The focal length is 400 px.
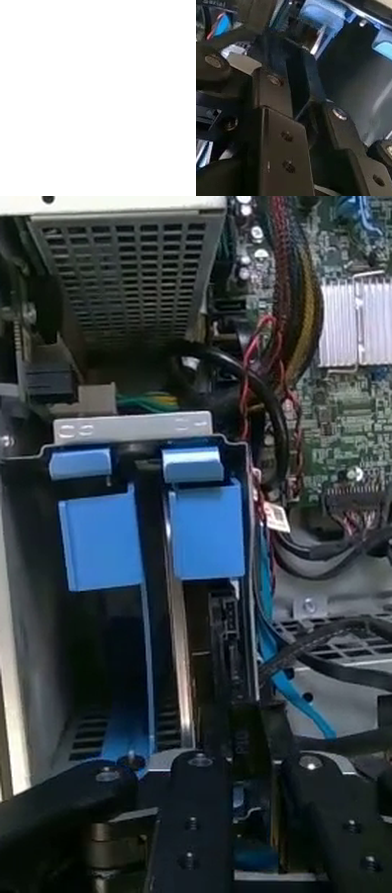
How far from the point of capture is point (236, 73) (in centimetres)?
12.0

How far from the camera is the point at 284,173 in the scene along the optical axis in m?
0.083

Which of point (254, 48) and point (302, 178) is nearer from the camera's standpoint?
point (302, 178)

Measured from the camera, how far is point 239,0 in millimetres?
119

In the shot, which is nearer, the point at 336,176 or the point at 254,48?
the point at 336,176

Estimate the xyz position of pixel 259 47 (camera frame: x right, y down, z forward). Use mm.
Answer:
(-13, -19, 149)

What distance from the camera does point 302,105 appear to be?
13.3 cm

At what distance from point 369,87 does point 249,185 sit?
148mm

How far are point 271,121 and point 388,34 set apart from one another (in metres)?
0.082

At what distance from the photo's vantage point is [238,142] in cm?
10.0

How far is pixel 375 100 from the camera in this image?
208 mm

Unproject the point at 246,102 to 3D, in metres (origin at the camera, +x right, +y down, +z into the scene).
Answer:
(-0.013, 0.001, 0.110)

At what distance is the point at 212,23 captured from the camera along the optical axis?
11.46 inches

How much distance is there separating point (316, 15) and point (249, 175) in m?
0.084

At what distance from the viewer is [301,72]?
14.6 cm

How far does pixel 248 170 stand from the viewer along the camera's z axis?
0.086m

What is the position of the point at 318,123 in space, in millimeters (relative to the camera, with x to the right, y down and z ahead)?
(7, 8, 124)

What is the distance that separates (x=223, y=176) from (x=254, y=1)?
0.057 metres

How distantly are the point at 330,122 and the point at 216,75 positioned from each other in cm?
3.7

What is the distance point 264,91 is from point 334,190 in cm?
3.3
